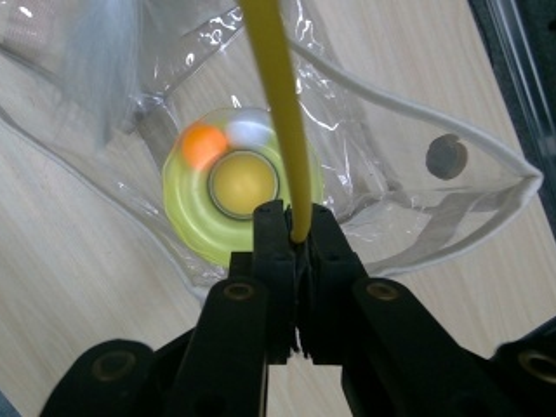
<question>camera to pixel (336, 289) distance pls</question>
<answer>around 8.1 centimeters</answer>
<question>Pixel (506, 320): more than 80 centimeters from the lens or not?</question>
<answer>no</answer>
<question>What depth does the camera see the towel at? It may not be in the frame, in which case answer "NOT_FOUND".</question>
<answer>NOT_FOUND</answer>
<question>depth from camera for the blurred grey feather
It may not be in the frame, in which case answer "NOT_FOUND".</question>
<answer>around 32.6 centimeters</answer>
